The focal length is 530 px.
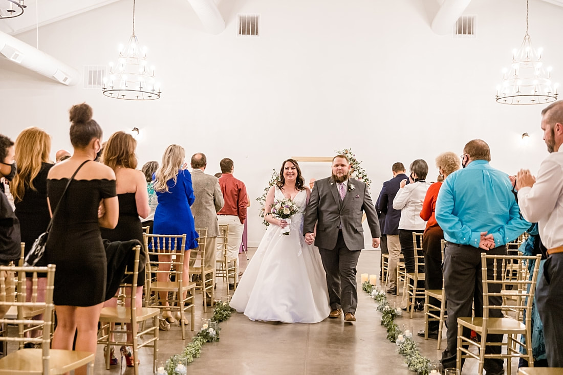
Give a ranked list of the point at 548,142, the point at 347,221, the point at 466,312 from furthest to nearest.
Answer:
the point at 347,221, the point at 466,312, the point at 548,142

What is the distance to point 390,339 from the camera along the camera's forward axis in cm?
504

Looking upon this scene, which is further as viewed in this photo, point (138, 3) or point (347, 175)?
point (138, 3)

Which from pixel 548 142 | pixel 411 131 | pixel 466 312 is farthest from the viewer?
pixel 411 131

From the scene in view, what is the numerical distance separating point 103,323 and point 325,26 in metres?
10.3

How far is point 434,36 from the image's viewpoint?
12961mm

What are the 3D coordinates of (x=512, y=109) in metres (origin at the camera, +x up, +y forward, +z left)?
(1.90, 12.84, -5.64)

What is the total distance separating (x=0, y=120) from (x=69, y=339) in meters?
12.1

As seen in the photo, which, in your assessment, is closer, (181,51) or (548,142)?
(548,142)

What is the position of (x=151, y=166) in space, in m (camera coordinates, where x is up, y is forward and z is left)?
(0.26, 6.28, 1.55)

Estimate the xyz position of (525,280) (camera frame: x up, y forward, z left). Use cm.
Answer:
(-75, 429, -199)

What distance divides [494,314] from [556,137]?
5.36 ft

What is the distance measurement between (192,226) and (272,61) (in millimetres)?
8365

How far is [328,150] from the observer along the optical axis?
13023 mm

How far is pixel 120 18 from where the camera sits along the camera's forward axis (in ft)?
43.8

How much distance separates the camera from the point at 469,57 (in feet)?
42.4

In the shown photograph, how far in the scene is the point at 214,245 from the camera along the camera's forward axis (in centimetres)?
665

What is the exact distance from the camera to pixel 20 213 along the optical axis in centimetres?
424

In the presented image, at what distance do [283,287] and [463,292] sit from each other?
87.8 inches

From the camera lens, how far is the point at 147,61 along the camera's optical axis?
13250 mm

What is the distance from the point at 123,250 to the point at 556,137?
2668mm

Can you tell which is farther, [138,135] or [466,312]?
[138,135]

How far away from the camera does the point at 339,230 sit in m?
5.73
